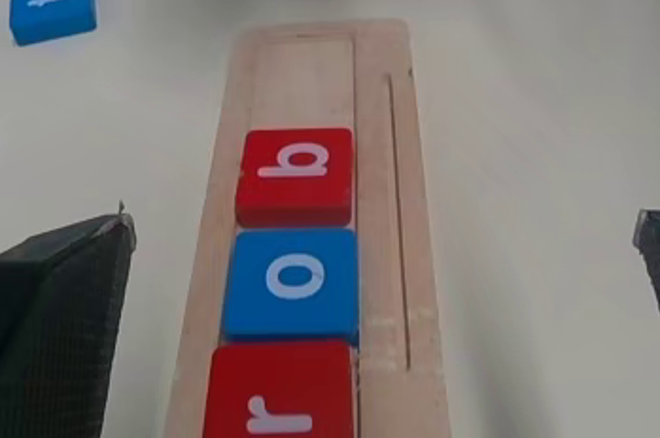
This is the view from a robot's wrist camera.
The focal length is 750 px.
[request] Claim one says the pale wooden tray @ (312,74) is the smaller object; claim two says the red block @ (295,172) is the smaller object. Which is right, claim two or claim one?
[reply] claim two
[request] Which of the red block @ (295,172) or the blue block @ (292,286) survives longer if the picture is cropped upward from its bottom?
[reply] the red block
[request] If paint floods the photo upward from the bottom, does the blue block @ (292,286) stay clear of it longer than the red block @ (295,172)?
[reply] no
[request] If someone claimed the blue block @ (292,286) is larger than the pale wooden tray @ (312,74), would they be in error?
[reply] yes
